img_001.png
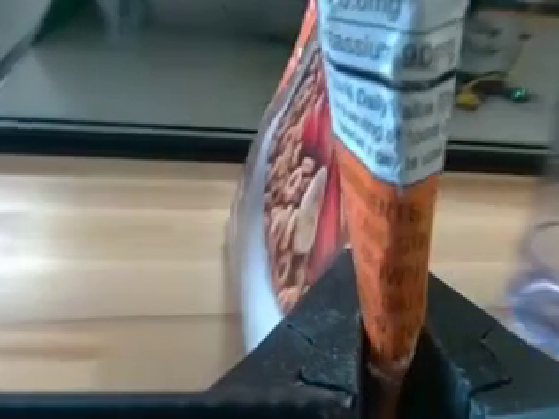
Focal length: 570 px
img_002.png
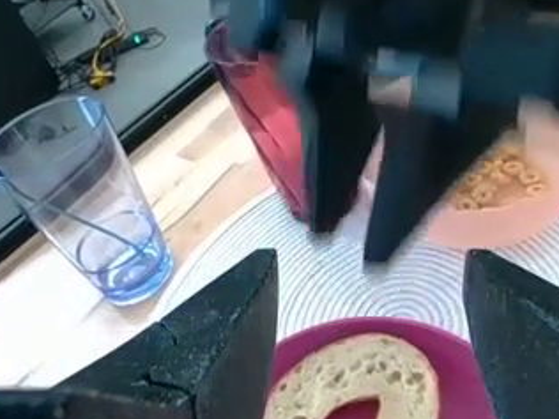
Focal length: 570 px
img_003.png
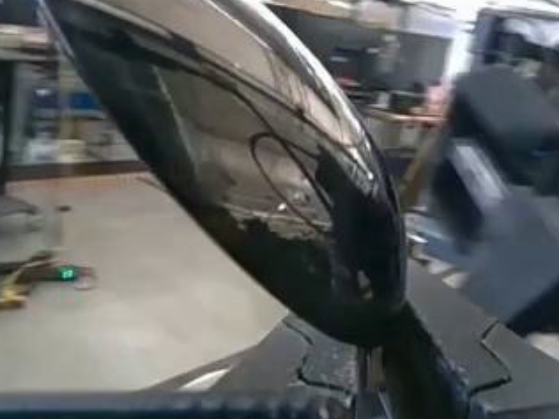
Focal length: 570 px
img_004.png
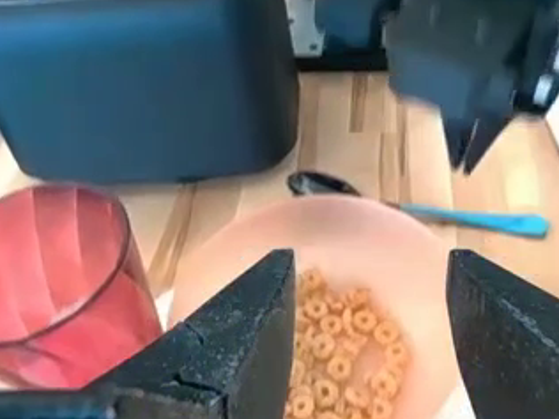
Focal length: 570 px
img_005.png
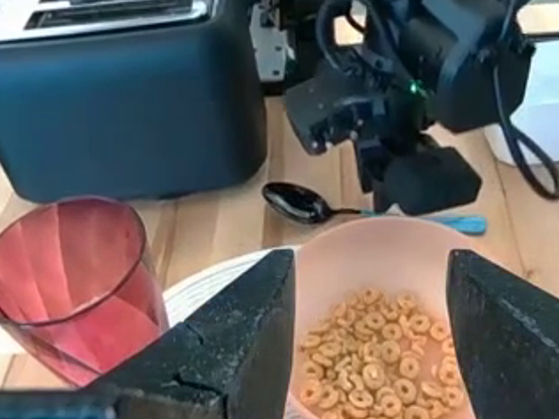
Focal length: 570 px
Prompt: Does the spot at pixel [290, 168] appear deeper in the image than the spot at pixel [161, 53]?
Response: yes

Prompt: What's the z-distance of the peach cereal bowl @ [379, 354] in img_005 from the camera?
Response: 0.42 m.

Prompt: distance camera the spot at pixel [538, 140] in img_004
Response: Estimated at 0.49 m.

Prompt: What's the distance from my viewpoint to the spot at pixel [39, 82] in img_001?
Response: Estimated at 2.36 m.

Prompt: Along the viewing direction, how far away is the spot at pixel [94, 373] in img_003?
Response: Roughly 2.21 m from the viewpoint.

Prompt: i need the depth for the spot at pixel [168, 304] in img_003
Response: The depth is 2.83 m.

